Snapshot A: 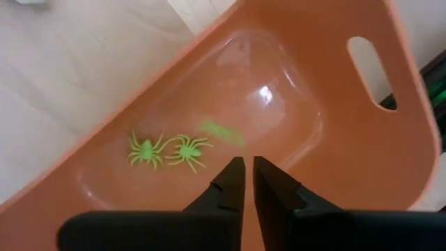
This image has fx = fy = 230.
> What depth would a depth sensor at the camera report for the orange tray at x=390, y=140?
13.1 centimeters
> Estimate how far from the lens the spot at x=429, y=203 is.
25.1 centimeters
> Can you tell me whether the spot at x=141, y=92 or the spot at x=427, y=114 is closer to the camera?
the spot at x=427, y=114
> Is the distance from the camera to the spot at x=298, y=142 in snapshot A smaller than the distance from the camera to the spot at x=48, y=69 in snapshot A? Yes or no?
no
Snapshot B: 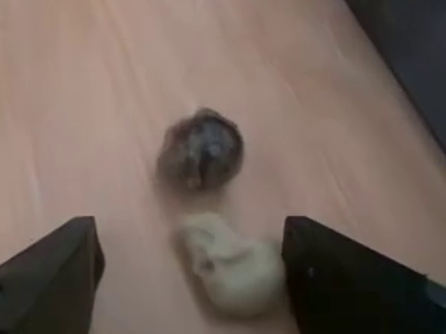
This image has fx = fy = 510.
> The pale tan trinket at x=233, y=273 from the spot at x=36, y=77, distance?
6.9 centimeters
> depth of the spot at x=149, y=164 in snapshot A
16.9 centimeters
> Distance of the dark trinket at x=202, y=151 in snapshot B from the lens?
10.4 centimeters
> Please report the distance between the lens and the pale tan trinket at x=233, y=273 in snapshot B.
10.3 centimeters
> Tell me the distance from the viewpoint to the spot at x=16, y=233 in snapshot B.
10.4 centimeters
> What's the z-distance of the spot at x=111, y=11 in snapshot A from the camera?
13.6 centimeters
